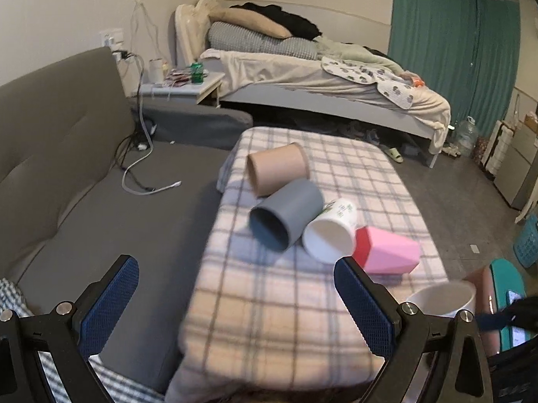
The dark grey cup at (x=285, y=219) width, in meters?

About 0.064 m.

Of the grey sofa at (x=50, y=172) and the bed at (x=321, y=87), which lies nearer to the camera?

The grey sofa is the nearer one.

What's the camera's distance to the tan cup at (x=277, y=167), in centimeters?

37.1 cm from the camera.

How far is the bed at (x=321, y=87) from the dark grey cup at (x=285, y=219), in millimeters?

Roughly 1444 mm.

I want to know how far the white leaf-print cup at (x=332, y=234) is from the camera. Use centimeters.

It's 28.6 cm away.

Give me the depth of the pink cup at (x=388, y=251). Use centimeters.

That's 25.0 cm.

